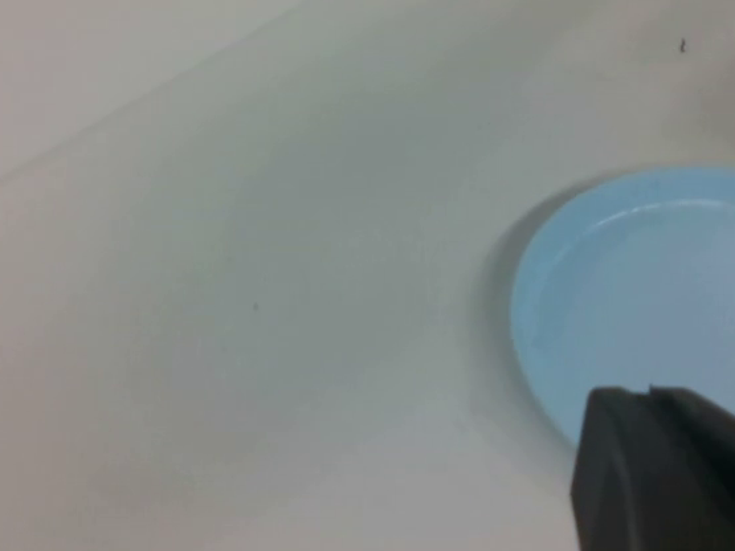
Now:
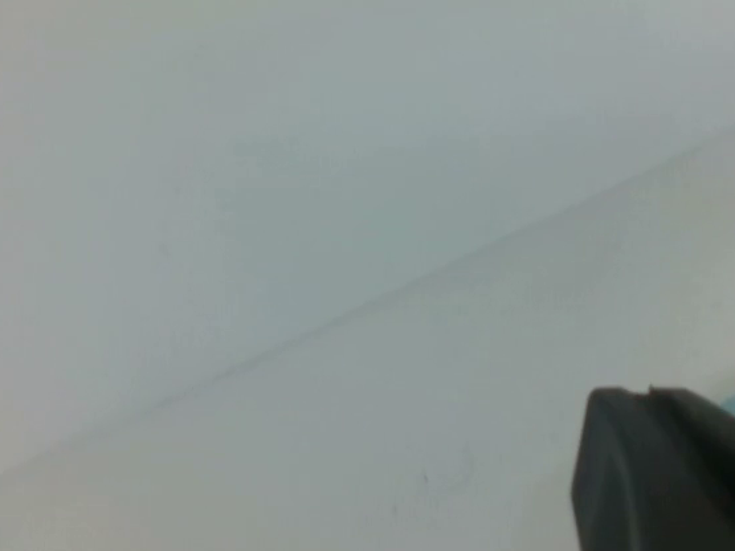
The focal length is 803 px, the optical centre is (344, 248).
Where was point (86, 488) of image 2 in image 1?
out of view
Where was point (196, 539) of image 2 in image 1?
[8, 446]
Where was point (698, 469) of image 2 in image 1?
on the gripper
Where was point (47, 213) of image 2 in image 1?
out of view
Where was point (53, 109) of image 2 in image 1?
out of view
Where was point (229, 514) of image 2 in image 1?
[44, 411]
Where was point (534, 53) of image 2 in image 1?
out of view
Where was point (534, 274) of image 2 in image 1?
[375, 80]
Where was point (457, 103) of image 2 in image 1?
out of view
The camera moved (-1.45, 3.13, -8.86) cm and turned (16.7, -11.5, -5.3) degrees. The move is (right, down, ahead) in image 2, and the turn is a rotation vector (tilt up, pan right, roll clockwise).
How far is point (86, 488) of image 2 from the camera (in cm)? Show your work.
Same point in image 1: out of view, so can't triangulate
Estimated depth ≈ 53.1 cm
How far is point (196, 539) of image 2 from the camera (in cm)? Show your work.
Same point in image 1: (8, 446)
Lens distortion: small
Without the rotation = (8, 446) rotated by (-16.7, 11.5, 5.3) degrees = (130, 670)
Disparity in y = 670 − 539 = 131 px
Pixels from centre = 670 − 248 = 422 px
Depth = (focal length × move down − pixels from centre × move ahead) / disparity = (803 × 3.13 − 422 × (-8.86)) / 131 = (2513.39 − (-3738.92)) / 131 = 6252.31 / 131 = 47.7 cm
